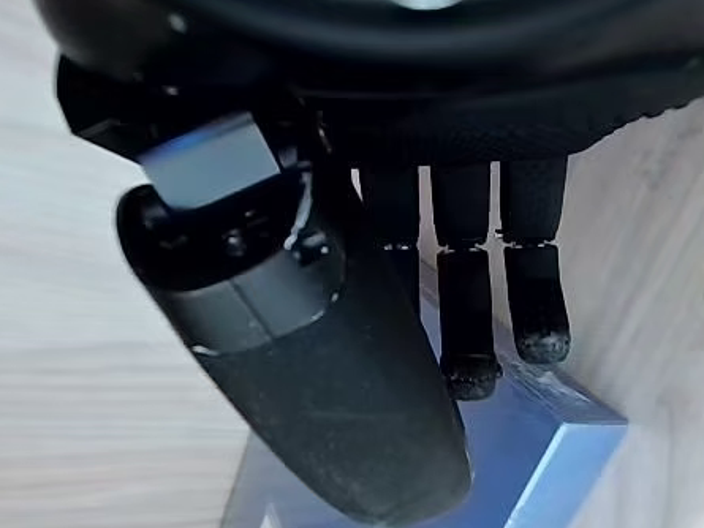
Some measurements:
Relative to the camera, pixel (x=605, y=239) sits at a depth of 17.1 centimetres.
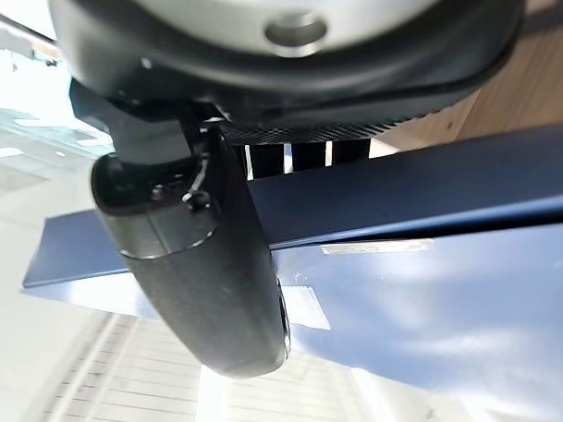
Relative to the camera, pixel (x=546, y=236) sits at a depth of 8.3 centimetres.
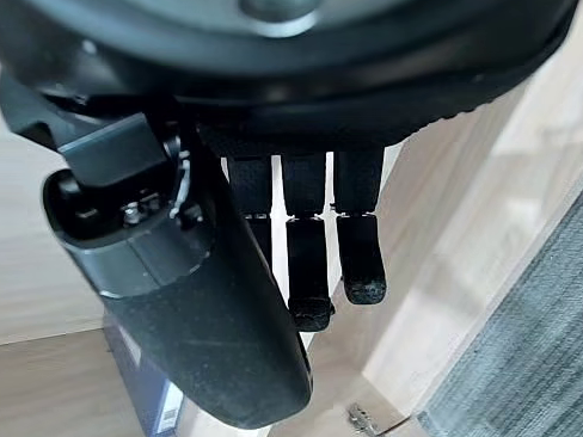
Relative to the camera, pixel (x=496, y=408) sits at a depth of 58.1 centimetres.
